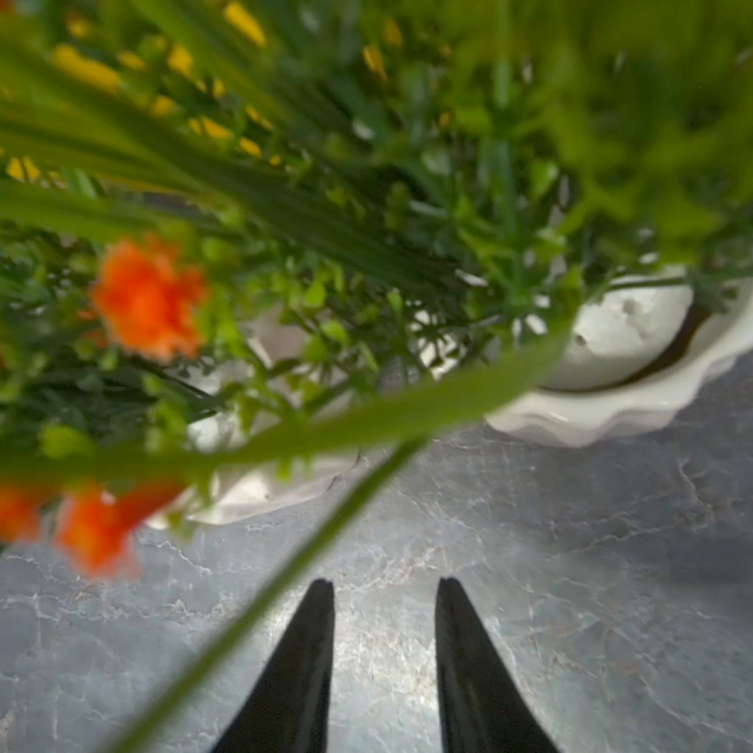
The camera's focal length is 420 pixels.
### In which lateral direction, left or right, does the white pot at 563,419 sit relative to the gripper?
a. left
b. right
b

### How far from the camera would you say the white pot at 563,419 is?
a. 0.09 m
b. 0.18 m
c. 0.05 m
d. 0.35 m
a

### What up/down adjustment of the end effector, in its own frame, centers it on the white pot at 563,419?
a. up by 0.04 m
b. down by 0.04 m
a

